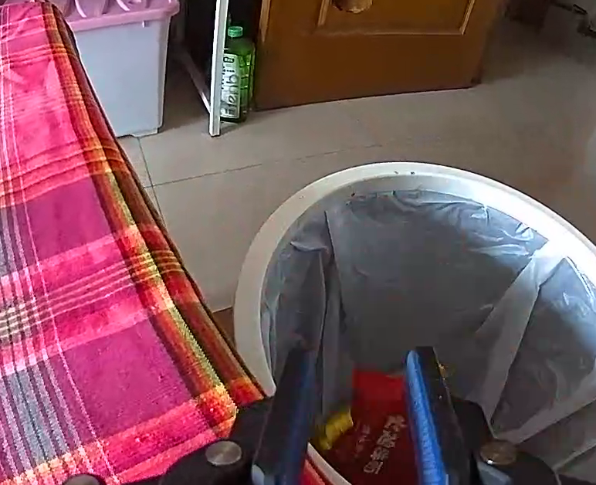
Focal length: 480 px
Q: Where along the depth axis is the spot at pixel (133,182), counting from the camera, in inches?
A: ~8 inches.
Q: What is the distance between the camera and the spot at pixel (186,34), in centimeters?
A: ~121 centimeters.
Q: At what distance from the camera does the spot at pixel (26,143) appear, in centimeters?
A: ~20 centimeters.
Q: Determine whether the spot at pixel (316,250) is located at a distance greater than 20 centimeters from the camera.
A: Yes.
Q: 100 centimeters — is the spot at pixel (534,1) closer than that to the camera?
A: No.
